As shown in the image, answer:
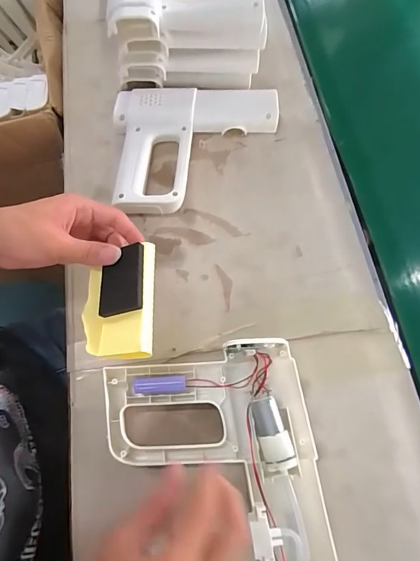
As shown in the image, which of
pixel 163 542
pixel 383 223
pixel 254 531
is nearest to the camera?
pixel 163 542

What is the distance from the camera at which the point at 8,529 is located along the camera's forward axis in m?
0.348

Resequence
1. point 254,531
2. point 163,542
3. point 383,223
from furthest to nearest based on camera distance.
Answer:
point 383,223 > point 254,531 > point 163,542

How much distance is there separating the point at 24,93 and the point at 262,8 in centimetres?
33.5

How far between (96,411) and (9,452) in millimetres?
95

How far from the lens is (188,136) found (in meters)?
0.464

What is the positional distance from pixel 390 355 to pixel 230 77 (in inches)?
15.03

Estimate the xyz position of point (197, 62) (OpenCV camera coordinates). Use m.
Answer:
(-0.018, -0.283, 0.456)

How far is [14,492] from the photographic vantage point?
1.158 ft

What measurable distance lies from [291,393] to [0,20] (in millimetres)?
786

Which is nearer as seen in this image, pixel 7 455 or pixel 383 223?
pixel 7 455

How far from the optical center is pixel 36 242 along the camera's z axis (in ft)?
1.008

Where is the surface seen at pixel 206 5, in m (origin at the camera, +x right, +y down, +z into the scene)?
(-0.005, -0.320, 0.406)

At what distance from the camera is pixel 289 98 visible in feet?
1.657

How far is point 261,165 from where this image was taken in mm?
462

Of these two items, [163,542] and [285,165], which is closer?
[163,542]

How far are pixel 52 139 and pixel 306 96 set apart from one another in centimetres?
34.9

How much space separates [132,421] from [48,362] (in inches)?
8.47

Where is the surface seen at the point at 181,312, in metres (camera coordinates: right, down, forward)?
(-0.034, 0.031, 0.416)

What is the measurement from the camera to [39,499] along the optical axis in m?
0.387

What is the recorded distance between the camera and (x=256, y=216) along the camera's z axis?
1.470 ft

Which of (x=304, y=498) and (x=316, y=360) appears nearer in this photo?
(x=304, y=498)

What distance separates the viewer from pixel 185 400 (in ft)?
1.197
